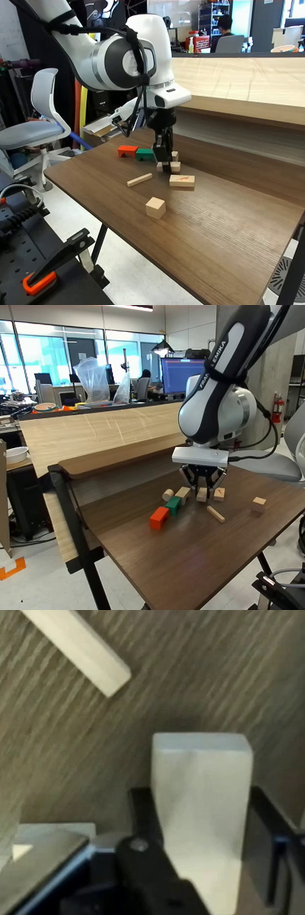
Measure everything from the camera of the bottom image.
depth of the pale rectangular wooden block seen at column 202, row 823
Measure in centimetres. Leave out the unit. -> 16.0
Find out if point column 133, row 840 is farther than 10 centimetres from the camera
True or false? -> True
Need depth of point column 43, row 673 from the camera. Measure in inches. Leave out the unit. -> 6.4
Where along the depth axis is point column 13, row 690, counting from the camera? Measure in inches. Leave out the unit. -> 6.5
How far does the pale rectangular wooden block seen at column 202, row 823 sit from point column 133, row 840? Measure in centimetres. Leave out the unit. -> 3.8
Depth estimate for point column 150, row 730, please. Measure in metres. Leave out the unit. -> 0.173
